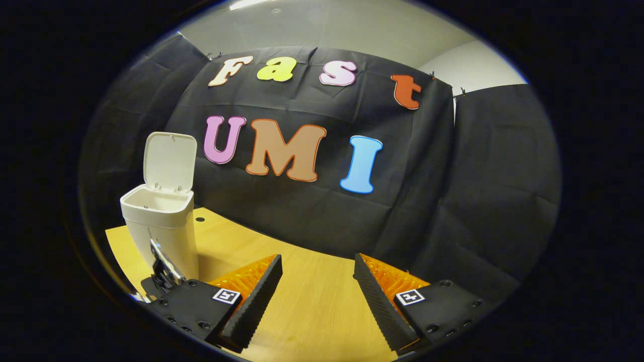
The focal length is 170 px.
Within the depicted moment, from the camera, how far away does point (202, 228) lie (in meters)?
0.684

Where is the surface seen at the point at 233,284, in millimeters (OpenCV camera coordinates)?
(-54, 64, 82)

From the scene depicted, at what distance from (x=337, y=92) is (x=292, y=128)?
0.336 metres

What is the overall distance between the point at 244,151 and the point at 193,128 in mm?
416

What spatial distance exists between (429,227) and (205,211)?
51.80 inches

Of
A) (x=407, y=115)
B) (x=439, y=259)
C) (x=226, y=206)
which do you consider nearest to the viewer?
(x=439, y=259)

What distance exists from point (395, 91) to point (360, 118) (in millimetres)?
327

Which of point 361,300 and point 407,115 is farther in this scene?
point 407,115

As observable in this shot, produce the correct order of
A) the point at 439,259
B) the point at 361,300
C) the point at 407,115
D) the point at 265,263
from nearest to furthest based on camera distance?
the point at 265,263 → the point at 361,300 → the point at 439,259 → the point at 407,115

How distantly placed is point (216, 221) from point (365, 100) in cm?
108.8

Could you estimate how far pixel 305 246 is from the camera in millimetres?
798

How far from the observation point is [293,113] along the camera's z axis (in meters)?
0.730

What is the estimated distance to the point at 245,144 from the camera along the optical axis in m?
0.774

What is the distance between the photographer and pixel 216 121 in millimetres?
718

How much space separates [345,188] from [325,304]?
0.543m

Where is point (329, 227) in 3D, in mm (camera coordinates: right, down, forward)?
(55, 161, 767)

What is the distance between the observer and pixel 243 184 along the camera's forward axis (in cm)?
81.1

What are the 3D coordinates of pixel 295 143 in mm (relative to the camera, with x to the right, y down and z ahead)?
(-106, -284, 744)

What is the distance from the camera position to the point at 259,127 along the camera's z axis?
29.46 inches

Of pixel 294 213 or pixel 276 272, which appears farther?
pixel 294 213

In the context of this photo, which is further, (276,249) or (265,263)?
(276,249)

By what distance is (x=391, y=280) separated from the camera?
91mm

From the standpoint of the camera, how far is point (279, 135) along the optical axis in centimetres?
74.7
